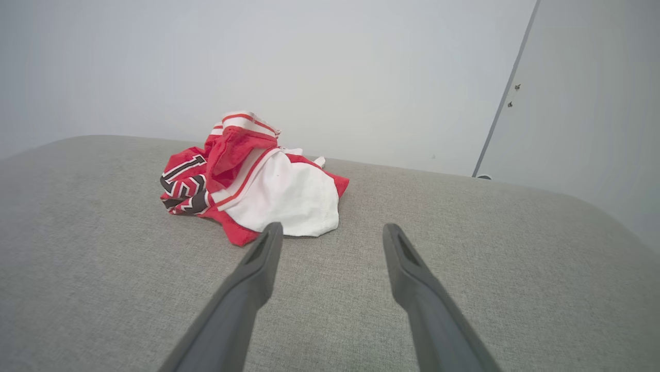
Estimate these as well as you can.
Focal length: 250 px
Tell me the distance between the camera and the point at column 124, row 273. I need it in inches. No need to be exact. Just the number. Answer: 9
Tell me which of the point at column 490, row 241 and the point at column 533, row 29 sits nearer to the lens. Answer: point at column 490, row 241
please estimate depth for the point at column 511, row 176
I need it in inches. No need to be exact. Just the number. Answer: 25
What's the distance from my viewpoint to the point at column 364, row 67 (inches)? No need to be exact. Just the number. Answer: 21
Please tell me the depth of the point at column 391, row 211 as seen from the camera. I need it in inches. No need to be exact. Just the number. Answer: 12
